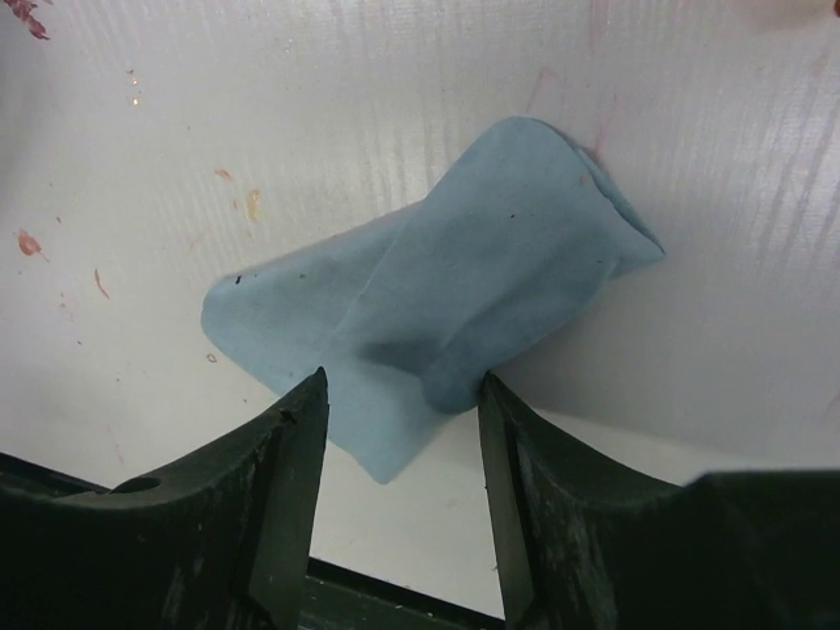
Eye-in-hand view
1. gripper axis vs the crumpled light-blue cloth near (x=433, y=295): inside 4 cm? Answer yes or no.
Yes.
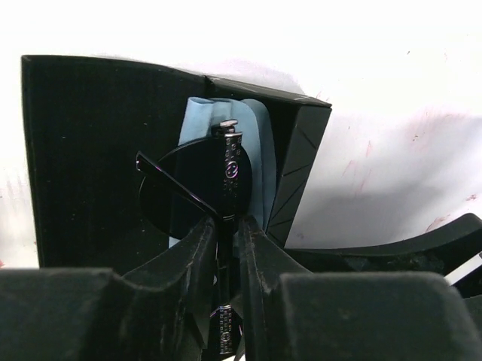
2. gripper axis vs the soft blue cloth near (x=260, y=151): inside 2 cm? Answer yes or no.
No.
